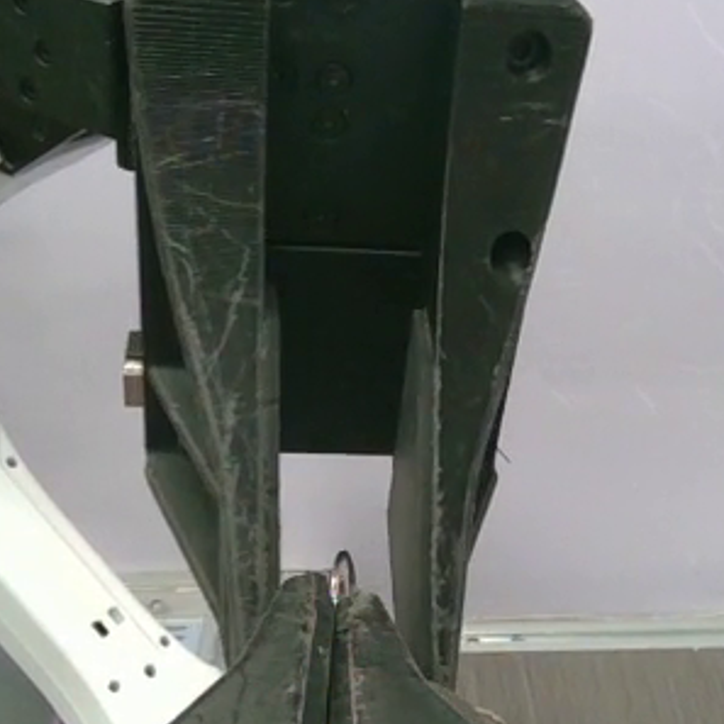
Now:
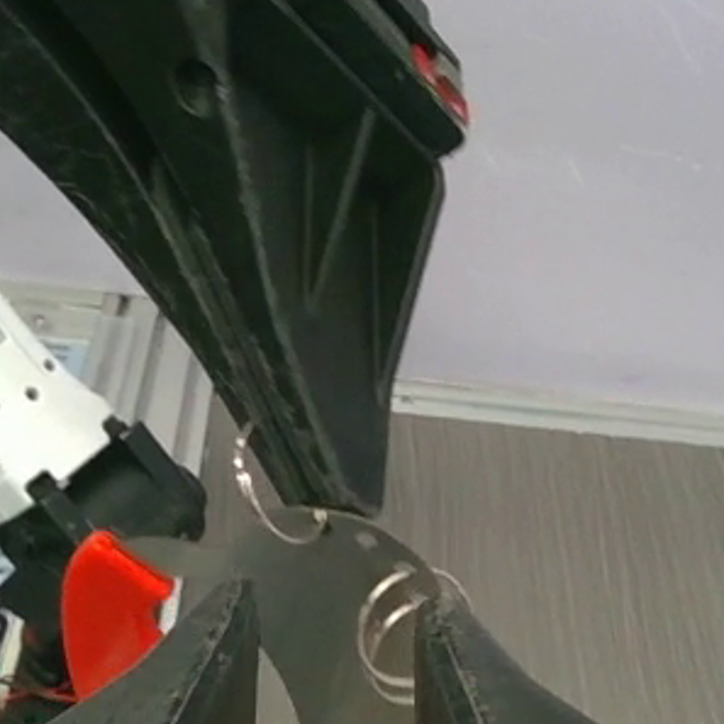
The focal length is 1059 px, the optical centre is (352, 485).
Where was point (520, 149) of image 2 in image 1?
[585, 385]
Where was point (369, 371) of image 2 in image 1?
moved
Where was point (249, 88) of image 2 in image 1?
moved
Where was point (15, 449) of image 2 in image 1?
out of view
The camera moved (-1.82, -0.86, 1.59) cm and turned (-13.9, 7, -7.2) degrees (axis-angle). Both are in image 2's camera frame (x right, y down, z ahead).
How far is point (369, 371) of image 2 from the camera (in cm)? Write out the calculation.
In image 1: it moved, so can't triangulate
Estimated depth ≈ 20.5 cm
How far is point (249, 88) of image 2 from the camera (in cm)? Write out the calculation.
In image 1: it moved, so can't triangulate
Estimated depth ≈ 18.7 cm
